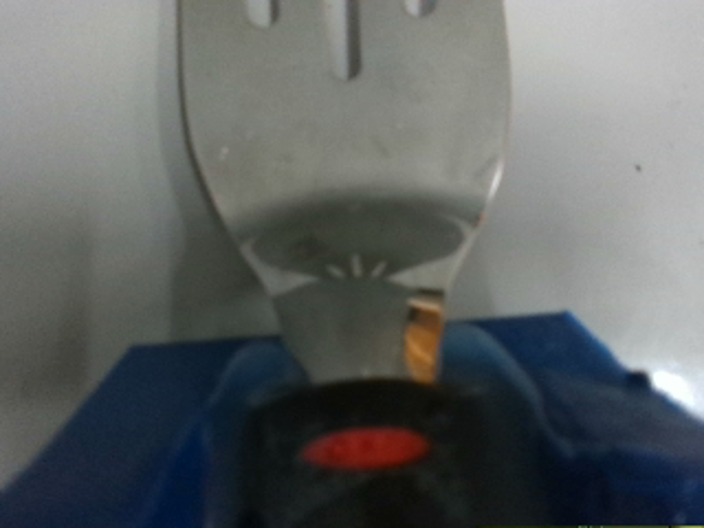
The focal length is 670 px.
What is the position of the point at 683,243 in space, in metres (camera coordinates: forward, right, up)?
(0.091, 0.043, 0.003)

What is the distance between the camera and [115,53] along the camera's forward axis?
0.093 metres

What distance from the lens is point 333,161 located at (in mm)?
82

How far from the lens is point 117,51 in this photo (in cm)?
9.3

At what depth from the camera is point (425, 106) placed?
0.277ft

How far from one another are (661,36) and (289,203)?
0.190 feet

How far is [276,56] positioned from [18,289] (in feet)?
0.148

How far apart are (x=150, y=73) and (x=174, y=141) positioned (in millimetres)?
10

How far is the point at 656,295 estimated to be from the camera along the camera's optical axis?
0.090 meters

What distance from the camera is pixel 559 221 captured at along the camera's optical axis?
0.091 meters

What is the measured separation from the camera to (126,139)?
0.091 meters

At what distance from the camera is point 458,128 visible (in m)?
0.084

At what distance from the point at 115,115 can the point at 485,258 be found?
0.176 feet

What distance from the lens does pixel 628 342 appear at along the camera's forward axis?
0.090 m

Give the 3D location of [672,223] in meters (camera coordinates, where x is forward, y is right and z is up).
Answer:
(0.092, 0.042, 0.005)

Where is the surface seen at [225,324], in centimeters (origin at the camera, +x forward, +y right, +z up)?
(8.8, -1.8, -0.8)

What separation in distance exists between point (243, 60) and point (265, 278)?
2.8 cm

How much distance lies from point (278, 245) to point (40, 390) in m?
0.037
